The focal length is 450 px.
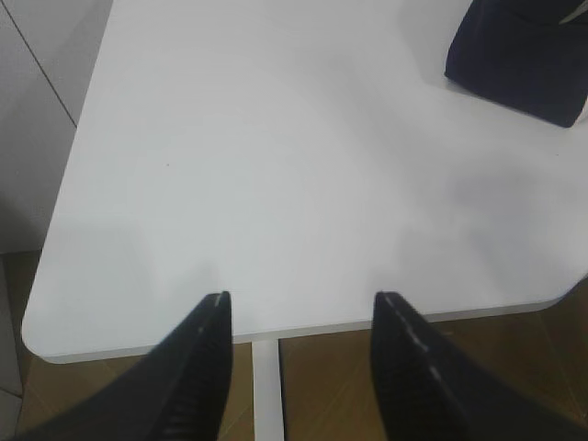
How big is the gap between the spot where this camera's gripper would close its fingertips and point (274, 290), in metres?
0.208

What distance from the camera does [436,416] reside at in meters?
0.072

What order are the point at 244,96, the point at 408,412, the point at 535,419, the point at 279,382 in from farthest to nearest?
the point at 279,382, the point at 244,96, the point at 408,412, the point at 535,419

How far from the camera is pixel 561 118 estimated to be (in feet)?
1.343

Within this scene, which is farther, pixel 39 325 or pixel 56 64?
pixel 56 64

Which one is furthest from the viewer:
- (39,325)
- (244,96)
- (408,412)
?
(244,96)

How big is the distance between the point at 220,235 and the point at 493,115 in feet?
0.905

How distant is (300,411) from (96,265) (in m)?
0.798

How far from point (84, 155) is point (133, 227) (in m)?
0.102

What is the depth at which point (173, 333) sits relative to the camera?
9.3cm

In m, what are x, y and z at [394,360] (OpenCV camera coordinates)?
(0.022, 0.033, 0.098)

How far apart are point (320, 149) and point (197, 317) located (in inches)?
12.68

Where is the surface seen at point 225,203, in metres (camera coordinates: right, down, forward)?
(-0.057, -0.002, 0.376)

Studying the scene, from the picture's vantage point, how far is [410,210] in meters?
0.364

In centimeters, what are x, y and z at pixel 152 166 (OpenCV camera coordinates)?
(-12.7, -3.5, 40.5)

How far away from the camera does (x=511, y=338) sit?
1.110 metres

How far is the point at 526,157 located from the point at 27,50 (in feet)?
2.369

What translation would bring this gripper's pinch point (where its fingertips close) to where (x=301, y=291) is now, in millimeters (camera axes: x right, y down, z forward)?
(3, 30, 204)

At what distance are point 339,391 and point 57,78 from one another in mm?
852

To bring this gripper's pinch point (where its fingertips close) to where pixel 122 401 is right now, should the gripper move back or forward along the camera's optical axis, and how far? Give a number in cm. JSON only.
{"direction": "back", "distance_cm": 5.0}

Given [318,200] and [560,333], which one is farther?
[560,333]

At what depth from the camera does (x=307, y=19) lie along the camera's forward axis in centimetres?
53.8

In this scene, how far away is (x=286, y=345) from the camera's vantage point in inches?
43.09

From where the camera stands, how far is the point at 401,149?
0.406m

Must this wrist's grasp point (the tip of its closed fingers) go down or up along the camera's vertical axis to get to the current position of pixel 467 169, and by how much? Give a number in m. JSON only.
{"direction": "up", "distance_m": 0.063}

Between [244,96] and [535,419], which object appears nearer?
[535,419]

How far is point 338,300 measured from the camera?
0.319m
